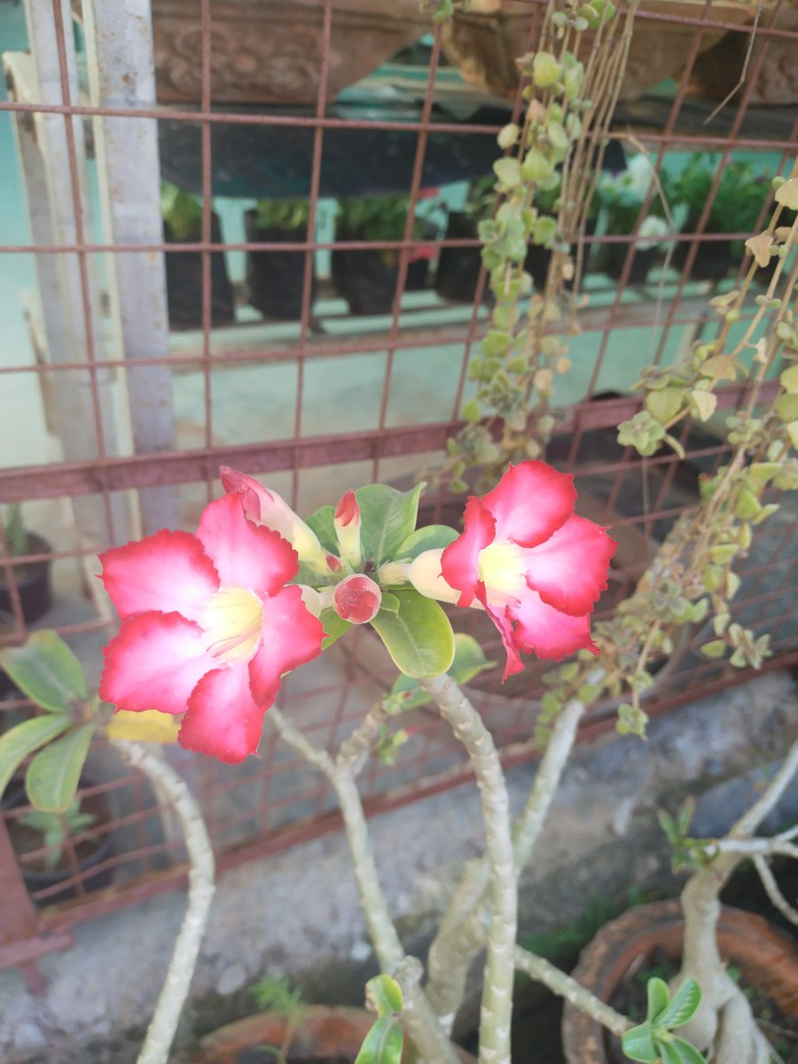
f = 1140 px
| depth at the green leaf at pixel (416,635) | 35.1 centimeters |
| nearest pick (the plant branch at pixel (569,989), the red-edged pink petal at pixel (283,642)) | the red-edged pink petal |
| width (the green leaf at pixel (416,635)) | 2.1 centimeters |
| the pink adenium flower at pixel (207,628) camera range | 32.1 centimeters |
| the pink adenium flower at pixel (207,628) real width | 7.0 centimeters |
